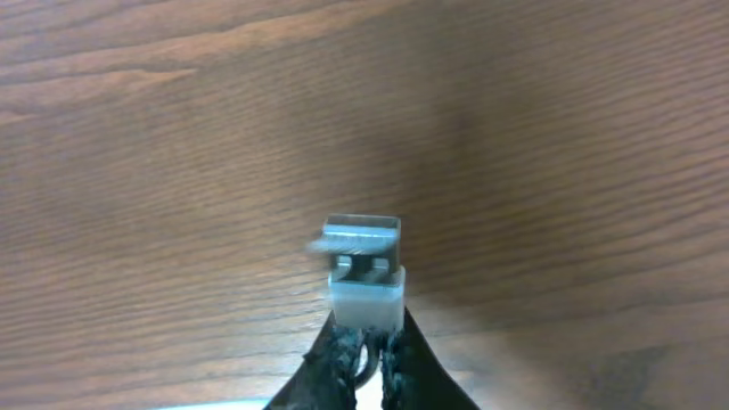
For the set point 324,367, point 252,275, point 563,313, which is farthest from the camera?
point 252,275

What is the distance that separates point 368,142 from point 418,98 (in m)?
0.03

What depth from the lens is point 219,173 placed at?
0.638ft

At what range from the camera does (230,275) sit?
18.5 cm

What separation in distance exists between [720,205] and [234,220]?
226 mm

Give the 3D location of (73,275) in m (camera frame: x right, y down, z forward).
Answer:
(-0.154, 0.038, 0.196)

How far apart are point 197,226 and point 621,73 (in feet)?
0.73

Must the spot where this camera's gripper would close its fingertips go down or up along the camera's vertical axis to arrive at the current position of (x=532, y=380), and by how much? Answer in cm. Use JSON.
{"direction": "down", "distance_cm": 4.3}

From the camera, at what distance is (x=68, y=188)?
0.670ft

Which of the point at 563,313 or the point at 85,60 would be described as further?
the point at 85,60

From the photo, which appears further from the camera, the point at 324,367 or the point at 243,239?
the point at 243,239

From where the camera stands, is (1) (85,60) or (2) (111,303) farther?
(1) (85,60)

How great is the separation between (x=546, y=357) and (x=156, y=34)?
0.870 feet

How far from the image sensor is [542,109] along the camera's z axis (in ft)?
0.59

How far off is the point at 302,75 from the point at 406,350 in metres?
0.17

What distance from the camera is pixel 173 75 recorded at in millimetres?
208

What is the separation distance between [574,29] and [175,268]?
235 mm

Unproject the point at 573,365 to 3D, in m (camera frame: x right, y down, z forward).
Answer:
(0.092, 0.070, 0.159)

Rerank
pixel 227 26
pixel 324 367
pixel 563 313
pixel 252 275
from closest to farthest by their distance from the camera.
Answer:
1. pixel 324 367
2. pixel 563 313
3. pixel 252 275
4. pixel 227 26

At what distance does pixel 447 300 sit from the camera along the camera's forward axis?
0.17m

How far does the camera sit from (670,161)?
0.17 m

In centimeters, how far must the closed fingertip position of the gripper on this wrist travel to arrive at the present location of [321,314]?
8.6

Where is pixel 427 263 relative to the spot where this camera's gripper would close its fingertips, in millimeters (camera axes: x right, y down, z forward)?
(32, -7, 79)

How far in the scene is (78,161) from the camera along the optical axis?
0.21m

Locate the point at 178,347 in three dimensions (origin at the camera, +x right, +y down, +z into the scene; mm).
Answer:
(-91, 72, 182)

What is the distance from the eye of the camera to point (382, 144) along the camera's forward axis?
186mm

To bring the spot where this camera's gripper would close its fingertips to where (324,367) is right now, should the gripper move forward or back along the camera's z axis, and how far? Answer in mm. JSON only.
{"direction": "back", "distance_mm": 32}
